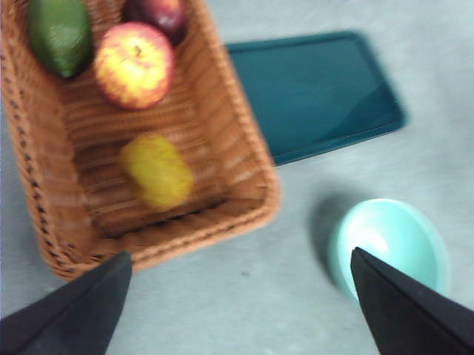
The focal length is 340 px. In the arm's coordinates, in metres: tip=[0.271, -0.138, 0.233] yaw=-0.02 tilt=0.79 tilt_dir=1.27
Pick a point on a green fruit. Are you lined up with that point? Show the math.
Green fruit: at (60, 33)
Going straight down, the gripper lands at: (182, 295)
Gap right in the image ≈ -0.126 m
Gap up in the image ≈ 0.207 m
Image right, in the arm's axes = (cos(yaw), sin(yaw)) = (cos(-0.02), sin(-0.02)) = (1.000, -0.020)
Image up, in the arm's axes = (-sin(yaw), cos(yaw)) = (0.020, 1.000)
Move = gap right * image right + gap up * image up = -0.126 * (1.000, -0.020) + 0.207 * (0.020, 1.000) = (-0.122, 0.210) m
Goal = tip + move = (0.271, -0.138) + (-0.122, 0.210) = (0.149, 0.072) m
Length of the move = sqrt((-0.122)^2 + 0.210^2) = 0.243 m
Lined up (within 0.02 m)? 0.243 >= 0.02, so no
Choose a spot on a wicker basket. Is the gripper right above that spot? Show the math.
Wicker basket: at (244, 174)
Going straight down, the gripper lands at: (182, 295)
Gap right in the image ≈ 0.047 m
Gap up in the image ≈ 0.109 m
Image right, in the arm's axes = (cos(yaw), sin(yaw)) = (cos(-0.02), sin(-0.02)) = (1.000, -0.020)
Image up, in the arm's axes = (-sin(yaw), cos(yaw)) = (0.020, 1.000)
Move = gap right * image right + gap up * image up = 0.047 * (1.000, -0.020) + 0.109 * (0.020, 1.000) = (0.049, 0.108) m
Goal = tip + move = (0.271, -0.138) + (0.049, 0.108) = (0.320, -0.030) m
Length of the move = sqrt(0.049^2 + 0.108^2) = 0.119 m
Lined up (within 0.02 m)? 0.119 >= 0.02, so no
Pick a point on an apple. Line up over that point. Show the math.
Apple: at (134, 64)
Going straight down, the gripper lands at: (182, 295)
Gap right in the image ≈ -0.062 m
Gap up in the image ≈ 0.179 m
Image right, in the arm's axes = (cos(yaw), sin(yaw)) = (cos(-0.02), sin(-0.02)) = (1.000, -0.020)
Image up, in the arm's axes = (-sin(yaw), cos(yaw)) = (0.020, 1.000)
Move = gap right * image right + gap up * image up = -0.062 * (1.000, -0.020) + 0.179 * (0.020, 1.000) = (-0.058, 0.180) m
Goal = tip + move = (0.271, -0.138) + (-0.058, 0.180) = (0.213, 0.042) m
Length of the move = sqrt((-0.058)^2 + 0.180^2) = 0.189 m
Already lined up (within 0.02 m)? 0.189 >= 0.02, so no
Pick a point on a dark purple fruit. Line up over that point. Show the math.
Dark purple fruit: at (157, 12)
Going straight down, the gripper lands at: (182, 295)
Gap right in the image ≈ -0.049 m
Gap up in the image ≈ 0.243 m
Image right, in the arm's axes = (cos(yaw), sin(yaw)) = (cos(-0.02), sin(-0.02)) = (1.000, -0.020)
Image up, in the arm's axes = (-sin(yaw), cos(yaw)) = (0.020, 1.000)
Move = gap right * image right + gap up * image up = -0.049 * (1.000, -0.020) + 0.243 * (0.020, 1.000) = (-0.044, 0.244) m
Goal = tip + move = (0.271, -0.138) + (-0.044, 0.244) = (0.227, 0.106) m
Length of the move = sqrt((-0.044)^2 + 0.244^2) = 0.248 m
Already lined up (within 0.02 m)? 0.248 >= 0.02, so no
